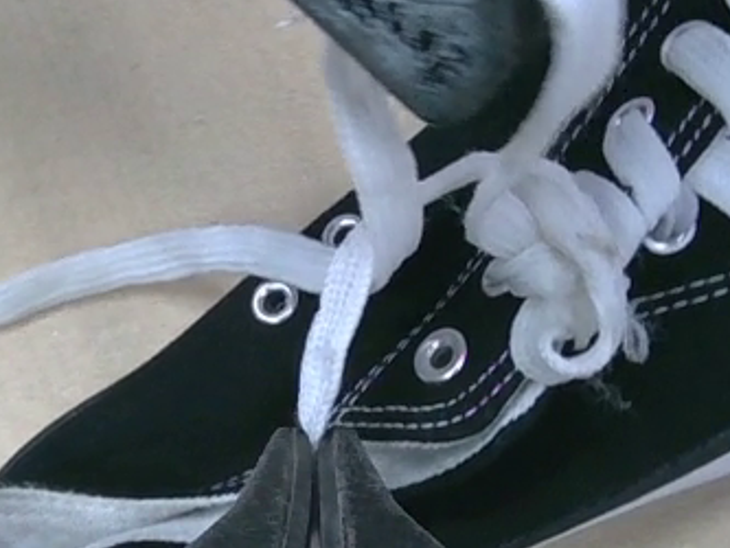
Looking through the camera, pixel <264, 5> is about 23 centimeters away.
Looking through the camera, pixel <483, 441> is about 14 centimeters away.
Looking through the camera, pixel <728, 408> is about 16 centimeters away.
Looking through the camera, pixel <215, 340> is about 17 centimeters away.
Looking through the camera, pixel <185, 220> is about 22 centimeters away.
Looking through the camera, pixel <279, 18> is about 23 centimeters away.
